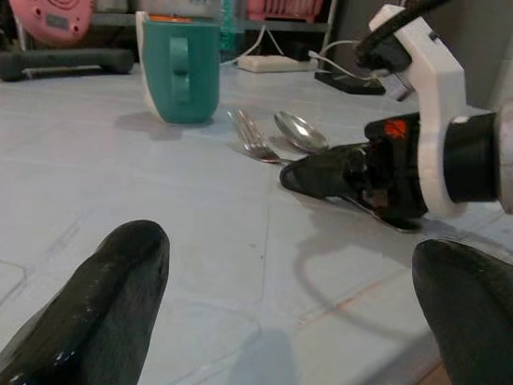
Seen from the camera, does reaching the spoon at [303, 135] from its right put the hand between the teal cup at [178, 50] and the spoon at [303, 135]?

No

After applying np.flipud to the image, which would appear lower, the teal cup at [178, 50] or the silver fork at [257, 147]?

The teal cup

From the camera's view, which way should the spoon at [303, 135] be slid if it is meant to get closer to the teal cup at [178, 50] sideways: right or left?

Left

